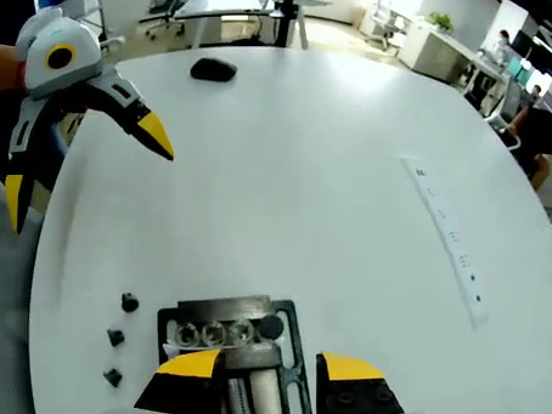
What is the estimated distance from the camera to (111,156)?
0.328 m

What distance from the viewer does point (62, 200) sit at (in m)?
0.273

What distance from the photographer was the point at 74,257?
0.767 ft

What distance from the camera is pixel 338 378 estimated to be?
0.075 m

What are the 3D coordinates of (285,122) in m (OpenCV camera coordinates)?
(0.016, -0.143, 0.417)

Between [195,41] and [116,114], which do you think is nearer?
[116,114]

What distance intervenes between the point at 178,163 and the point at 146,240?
121 mm

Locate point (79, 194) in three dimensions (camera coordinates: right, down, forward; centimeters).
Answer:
(-27.0, -2.5, 28.3)

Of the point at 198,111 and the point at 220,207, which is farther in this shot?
the point at 198,111

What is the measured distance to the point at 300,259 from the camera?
280mm

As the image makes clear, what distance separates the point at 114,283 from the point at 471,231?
52.9 centimetres

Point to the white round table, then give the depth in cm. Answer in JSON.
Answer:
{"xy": [289, 191], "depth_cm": 33.3}

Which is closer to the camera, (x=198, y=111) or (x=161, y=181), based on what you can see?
(x=161, y=181)

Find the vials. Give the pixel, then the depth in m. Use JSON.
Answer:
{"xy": [215, 333], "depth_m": 0.180}

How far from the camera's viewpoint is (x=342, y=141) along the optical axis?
0.412 m

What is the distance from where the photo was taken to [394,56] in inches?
127.88

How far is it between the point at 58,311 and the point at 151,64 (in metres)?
0.563

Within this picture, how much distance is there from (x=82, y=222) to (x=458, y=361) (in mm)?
520

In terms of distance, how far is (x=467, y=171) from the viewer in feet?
1.487
